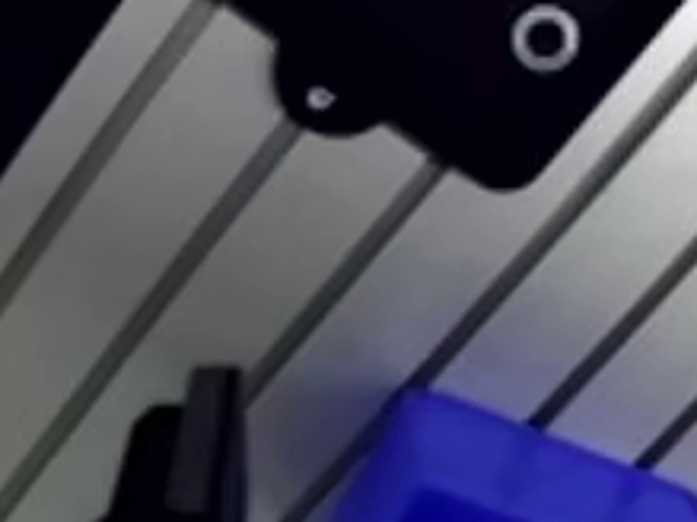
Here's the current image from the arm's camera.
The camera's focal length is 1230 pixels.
Operator: Distance of the surface at (x=58, y=138) from the lens in centimeters?
Robot: about 43.3cm
Operator: distance camera the surface at (x=523, y=310)
In centimeters, please.
Robot: about 46.2cm
Operator: How far away does the surface at (x=249, y=351) sit from the point where this was shot in centimeters?
Robot: about 46.6cm
Operator: Depth estimate for the surface at (x=11, y=415), please. In centimeters, please.
Robot: about 47.6cm
Operator: Say the depth of the surface at (x=628, y=469). In centimeters, please.
Robot: about 48.3cm
Operator: Tell me the distance from the viewpoint to the surface at (x=147, y=74). In centimeters, please.
Robot: about 42.8cm
